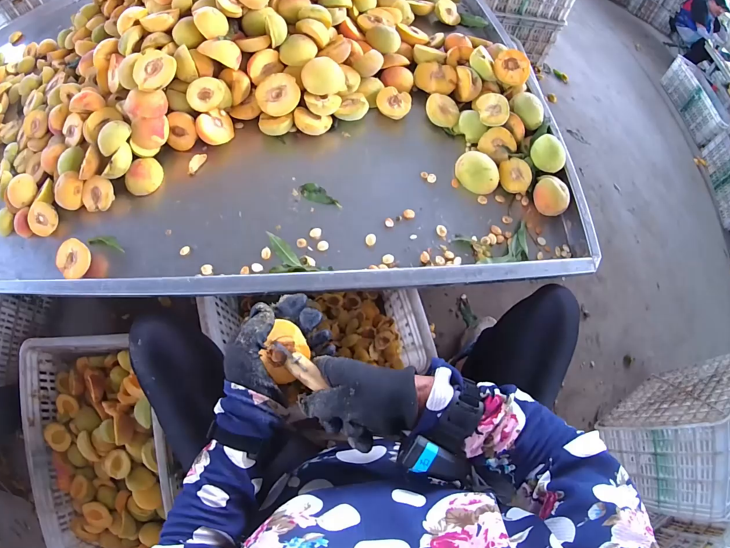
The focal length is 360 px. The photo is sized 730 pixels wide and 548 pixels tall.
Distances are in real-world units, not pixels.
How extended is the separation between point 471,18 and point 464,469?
0.85m

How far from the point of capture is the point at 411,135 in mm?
555

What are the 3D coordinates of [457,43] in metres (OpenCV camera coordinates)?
(0.193, -0.427, 0.559)

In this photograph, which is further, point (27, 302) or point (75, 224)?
point (27, 302)

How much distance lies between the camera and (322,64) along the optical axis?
471 mm

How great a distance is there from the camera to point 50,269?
411 millimetres

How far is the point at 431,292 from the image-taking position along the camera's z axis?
883 mm

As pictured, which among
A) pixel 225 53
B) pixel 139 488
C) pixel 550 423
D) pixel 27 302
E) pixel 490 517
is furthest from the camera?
pixel 27 302

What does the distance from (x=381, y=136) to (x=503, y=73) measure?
0.26 meters

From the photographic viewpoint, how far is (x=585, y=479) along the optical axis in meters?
0.23

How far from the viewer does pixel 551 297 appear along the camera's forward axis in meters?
0.45

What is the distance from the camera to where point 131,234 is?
449 millimetres

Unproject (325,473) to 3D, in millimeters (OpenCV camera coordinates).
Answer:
(-37, 227, 361)

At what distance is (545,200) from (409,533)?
478 mm

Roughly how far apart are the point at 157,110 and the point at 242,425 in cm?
44.8

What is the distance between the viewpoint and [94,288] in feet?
1.22

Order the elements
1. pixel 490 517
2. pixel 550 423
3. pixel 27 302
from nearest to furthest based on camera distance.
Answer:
pixel 490 517 < pixel 550 423 < pixel 27 302

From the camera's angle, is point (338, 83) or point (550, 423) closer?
point (550, 423)

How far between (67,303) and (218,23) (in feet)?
2.60

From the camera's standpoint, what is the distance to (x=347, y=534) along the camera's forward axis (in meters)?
0.23

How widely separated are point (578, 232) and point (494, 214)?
151 millimetres

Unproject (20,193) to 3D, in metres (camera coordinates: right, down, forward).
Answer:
(-0.587, -0.135, 0.389)

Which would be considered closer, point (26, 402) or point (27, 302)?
point (26, 402)
